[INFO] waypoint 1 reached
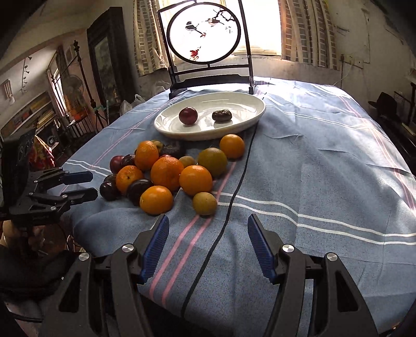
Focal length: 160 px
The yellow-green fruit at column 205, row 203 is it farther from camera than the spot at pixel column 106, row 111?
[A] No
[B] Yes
[A] No
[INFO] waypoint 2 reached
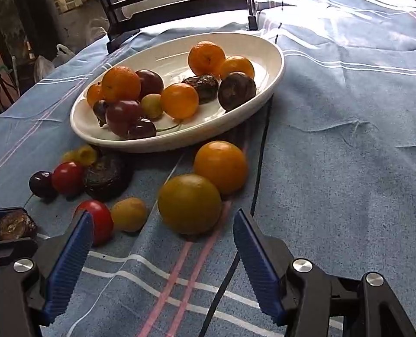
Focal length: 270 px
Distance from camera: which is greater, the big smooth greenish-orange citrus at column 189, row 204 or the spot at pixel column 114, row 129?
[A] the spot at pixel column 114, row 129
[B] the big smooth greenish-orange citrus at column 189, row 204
[A] the spot at pixel column 114, row 129
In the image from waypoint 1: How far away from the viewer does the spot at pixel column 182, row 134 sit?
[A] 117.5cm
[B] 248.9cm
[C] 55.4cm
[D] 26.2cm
[D] 26.2cm
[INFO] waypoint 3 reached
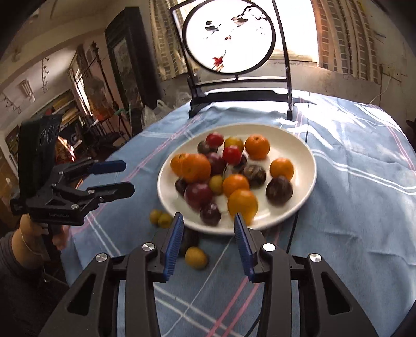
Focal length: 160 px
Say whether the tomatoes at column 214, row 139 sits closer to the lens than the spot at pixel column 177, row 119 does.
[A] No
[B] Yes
[B] Yes
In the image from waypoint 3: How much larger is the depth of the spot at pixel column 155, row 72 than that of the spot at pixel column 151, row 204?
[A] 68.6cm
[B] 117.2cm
[B] 117.2cm
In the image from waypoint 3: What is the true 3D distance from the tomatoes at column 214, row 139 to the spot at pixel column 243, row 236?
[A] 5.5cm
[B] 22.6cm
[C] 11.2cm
[B] 22.6cm
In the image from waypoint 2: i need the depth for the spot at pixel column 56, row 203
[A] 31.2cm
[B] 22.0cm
[B] 22.0cm
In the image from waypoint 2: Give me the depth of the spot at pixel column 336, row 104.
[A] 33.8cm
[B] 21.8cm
[B] 21.8cm
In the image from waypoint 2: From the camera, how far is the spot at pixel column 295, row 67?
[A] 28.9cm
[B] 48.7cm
[A] 28.9cm
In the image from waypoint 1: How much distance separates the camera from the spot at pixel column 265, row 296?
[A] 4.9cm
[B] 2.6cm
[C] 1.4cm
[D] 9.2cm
[D] 9.2cm
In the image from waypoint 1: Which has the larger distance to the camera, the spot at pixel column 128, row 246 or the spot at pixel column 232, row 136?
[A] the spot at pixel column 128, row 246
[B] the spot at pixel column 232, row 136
[B] the spot at pixel column 232, row 136
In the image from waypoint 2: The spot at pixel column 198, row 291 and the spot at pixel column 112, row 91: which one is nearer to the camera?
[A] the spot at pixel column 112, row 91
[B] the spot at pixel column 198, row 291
[B] the spot at pixel column 198, row 291
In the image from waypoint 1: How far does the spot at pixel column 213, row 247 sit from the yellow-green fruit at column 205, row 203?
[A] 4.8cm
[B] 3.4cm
[A] 4.8cm
